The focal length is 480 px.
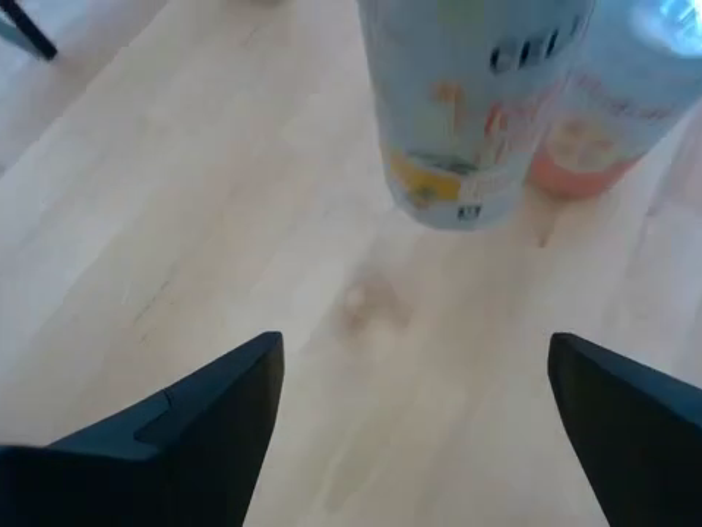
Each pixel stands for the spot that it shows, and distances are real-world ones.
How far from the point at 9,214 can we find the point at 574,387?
1.149 ft

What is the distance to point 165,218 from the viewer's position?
0.307 m

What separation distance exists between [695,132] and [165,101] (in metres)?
0.363

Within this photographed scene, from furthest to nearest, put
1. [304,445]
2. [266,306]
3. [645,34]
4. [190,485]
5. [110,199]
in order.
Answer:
[110,199]
[266,306]
[304,445]
[645,34]
[190,485]

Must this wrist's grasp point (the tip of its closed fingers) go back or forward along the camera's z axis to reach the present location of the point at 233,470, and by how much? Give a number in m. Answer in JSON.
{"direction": "back", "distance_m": 0.029}

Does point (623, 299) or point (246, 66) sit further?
point (246, 66)

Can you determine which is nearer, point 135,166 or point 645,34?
point 645,34

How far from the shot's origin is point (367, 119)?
323 mm

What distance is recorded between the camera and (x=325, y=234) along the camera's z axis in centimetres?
29.7

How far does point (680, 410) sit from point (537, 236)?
23.9 cm

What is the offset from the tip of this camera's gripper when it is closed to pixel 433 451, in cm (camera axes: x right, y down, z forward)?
(3.0, 8.2, 14.5)

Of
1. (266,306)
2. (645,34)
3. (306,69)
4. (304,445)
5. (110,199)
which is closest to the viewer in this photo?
(645,34)

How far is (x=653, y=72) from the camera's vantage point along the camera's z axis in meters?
0.190

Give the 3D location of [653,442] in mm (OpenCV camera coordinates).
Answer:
(46, 27, 69)

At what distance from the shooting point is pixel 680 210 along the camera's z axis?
291mm

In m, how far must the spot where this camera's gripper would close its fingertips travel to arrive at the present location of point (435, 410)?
0.167

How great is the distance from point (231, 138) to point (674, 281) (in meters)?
0.296

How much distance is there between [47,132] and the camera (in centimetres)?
33.3

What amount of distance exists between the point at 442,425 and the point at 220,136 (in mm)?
233

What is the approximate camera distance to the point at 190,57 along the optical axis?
1.138 feet

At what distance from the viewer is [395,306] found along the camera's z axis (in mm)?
280

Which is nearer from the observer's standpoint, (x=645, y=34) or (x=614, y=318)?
(x=645, y=34)

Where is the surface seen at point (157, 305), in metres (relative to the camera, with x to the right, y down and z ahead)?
(-0.116, 0.025, 0.289)

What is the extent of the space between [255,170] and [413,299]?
133mm

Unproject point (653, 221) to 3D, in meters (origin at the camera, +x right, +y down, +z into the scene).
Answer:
(0.191, -0.026, 0.289)

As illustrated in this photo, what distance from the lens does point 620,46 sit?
0.636 feet

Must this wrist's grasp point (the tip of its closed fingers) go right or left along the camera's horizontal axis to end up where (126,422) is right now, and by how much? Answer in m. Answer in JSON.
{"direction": "left", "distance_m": 0.046}
